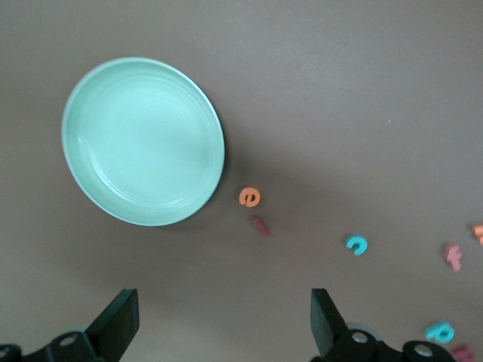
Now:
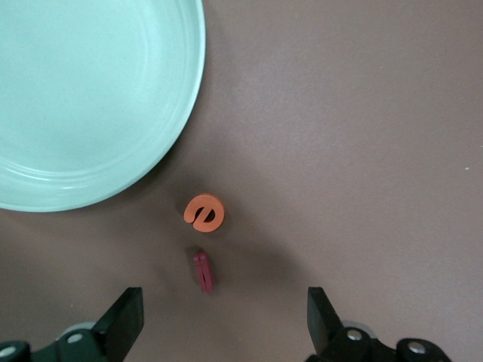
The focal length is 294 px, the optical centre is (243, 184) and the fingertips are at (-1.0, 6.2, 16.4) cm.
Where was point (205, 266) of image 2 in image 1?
[260, 224]
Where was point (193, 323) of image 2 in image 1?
[263, 254]
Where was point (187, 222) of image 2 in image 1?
[242, 204]
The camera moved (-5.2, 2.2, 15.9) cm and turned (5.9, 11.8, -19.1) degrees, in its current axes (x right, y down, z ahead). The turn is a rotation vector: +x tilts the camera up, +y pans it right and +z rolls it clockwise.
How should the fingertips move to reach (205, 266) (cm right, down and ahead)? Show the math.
Same point in image 1: (260, 224)
Lens distortion: small, but there's too little parallax to triangulate reliably
Depth by eye ~ 20.1 cm
Right of the camera = (x - centre x) * depth / focal length = (205 - 243) * 20.1 / 294 = -2.6 cm
Down from the camera = (y - centre y) * depth / focal length = (266 - 184) * 20.1 / 294 = 5.6 cm
From the fingertips = (right, down, depth) - fingertips = (-2.6, 5.6, 20.1) - (-1.0, 6.2, 16.4) = (-1.6, -0.6, 3.7) cm
Is that point where the fingertips would close? no
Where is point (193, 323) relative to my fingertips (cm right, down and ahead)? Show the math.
Same point in image 1: (263, 254)
Lens distortion: small
Without the rotation = (263, 254) rotated by (-5.9, -11.8, 19.1) degrees = (172, 280)
Disparity in y = 280 - 323 = -43 px
Pixels from centre = 280 - 184 = 96 px
Depth = (focal length * move down - pixels from centre * move ahead) / disparity = (294 * 2.2 - 96 * 15.9) / (-43) = (646.8 - 1526.4) / (-43) = -879.6 / (-43) = 20.5 cm
Right of the camera = (x - centre x) * depth / focal length = (193 - 243) * 20.5 / 294 = -3.5 cm
Down from the camera = (y - centre y) * depth / focal length = (323 - 184) * 20.5 / 294 = 9.7 cm
From the fingertips = (right, down, depth) - fingertips = (-3.5, 9.7, 20.5) - (-1.0, 6.2, 16.4) = (-2.5, 3.5, 4.1) cm
Is that point where the fingertips would close? no
